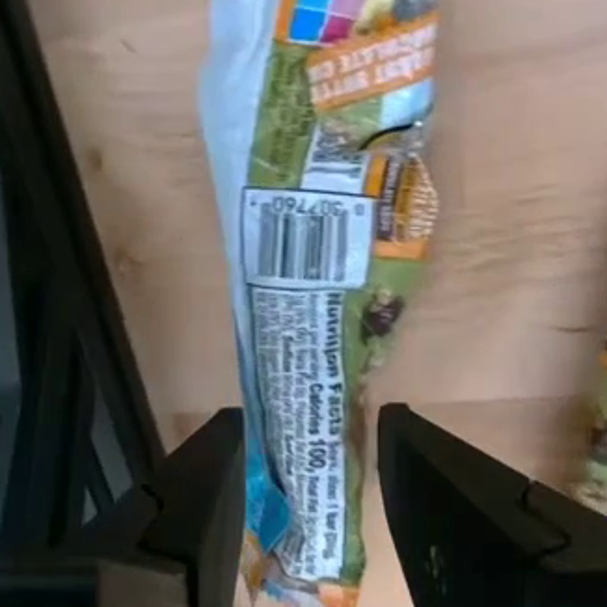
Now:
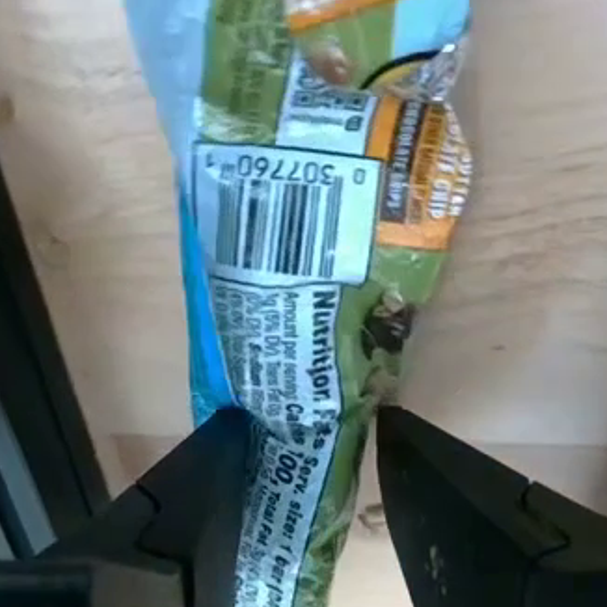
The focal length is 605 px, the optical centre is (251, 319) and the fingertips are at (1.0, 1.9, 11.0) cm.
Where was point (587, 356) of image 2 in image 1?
[538, 332]
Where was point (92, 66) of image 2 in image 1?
[167, 130]
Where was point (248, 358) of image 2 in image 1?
[281, 348]
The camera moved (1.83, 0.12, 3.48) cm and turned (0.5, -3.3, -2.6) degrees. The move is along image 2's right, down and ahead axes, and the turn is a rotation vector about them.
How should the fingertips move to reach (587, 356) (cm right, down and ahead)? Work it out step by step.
Same point in image 1: (538, 332)
Lens distortion: small
Without the rotation = (538, 332) rotated by (-0.5, 3.3, 2.6) degrees = (581, 352)
Parallax in x = 581 − 587 = -6 px, too small to triangulate
Depth ≈ 9.5 cm
Right of the camera = (x − centre x) × depth / focal length = (587 − 251) × 9.5 / 605 = 5.3 cm
Down from the camera = (y − centre y) × depth / focal length = (356 − 319) × 9.5 / 605 = 0.6 cm
From the fingertips = (right, down, depth) − fingertips = (5.3, 0.6, 9.5) − (1.0, 1.9, 11.0) = (4.3, -1.3, -1.5) cm
Would closing now pinch that exact spot? maybe
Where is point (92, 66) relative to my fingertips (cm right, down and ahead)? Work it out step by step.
Same point in image 1: (167, 130)
Lens distortion: small
Without the rotation = (167, 130) rotated by (-0.5, 3.3, 2.6) degrees = (211, 134)
Parallax in x = 211 − 92 = 119 px
Pixels from centre = 211 − 251 = -40 px
Depth = (focal length × move right − pixels from centre × move ahead) / parallax = (605 × 1.83 − (-40) × 3.48) / 119 = (1107.15 − (-139.2)) / 119 = 1246.35 / 119 = 10.5 cm
Right of the camera = (x − centre x) × depth / focal length = (92 − 251) × 10.5 / 605 = -2.8 cm
Down from the camera = (y − centre y) × depth / focal length = (66 − 319) × 10.5 / 605 = -4.4 cm
From the fingertips = (right, down, depth) − fingertips = (-2.8, -4.4, 10.5) − (1.0, 1.9, 11.0) = (-3.8, -6.3, -0.5) cm
Would closing now pinch that exact spot? no
